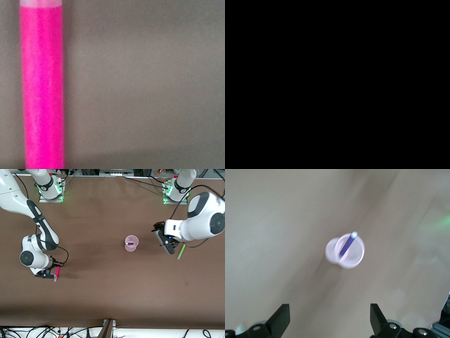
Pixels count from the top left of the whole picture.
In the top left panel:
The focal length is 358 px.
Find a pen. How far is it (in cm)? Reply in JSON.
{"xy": [43, 87], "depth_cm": 12.7}
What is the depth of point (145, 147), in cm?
15.0
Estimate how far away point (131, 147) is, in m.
0.150
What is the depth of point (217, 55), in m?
0.137
